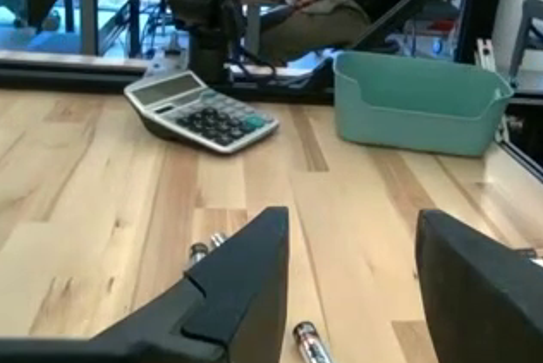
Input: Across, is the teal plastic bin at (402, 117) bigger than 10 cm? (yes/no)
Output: Yes.
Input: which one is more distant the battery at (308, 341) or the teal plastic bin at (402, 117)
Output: The more distant is the teal plastic bin.
